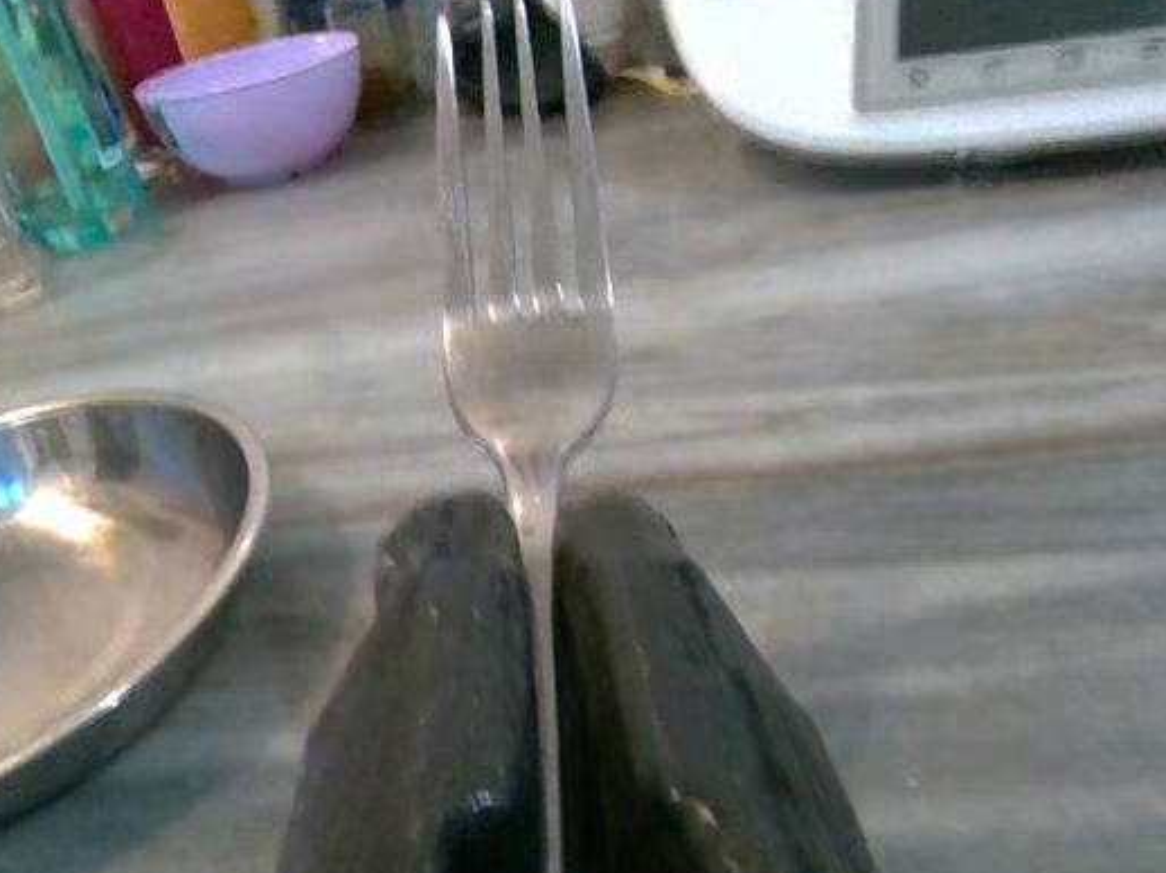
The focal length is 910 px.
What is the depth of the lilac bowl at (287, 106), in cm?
52.3
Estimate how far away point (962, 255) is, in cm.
29.7
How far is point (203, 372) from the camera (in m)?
0.339
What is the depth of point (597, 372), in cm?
11.8
